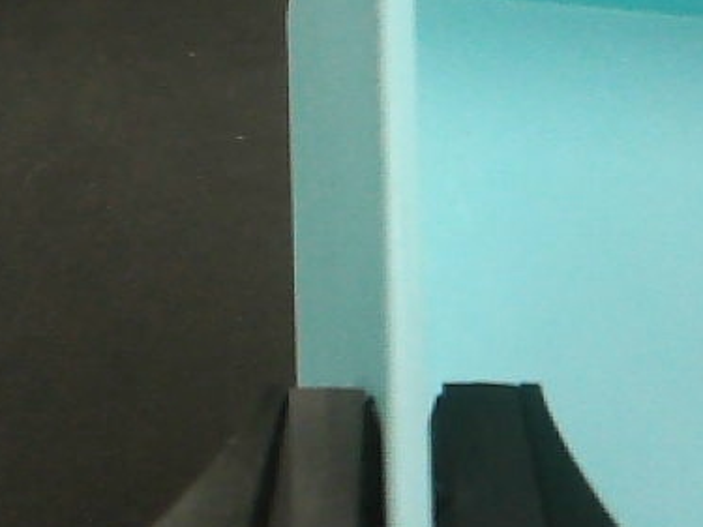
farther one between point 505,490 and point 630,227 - point 630,227
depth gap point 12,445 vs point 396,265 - 17 inches
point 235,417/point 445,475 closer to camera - point 445,475
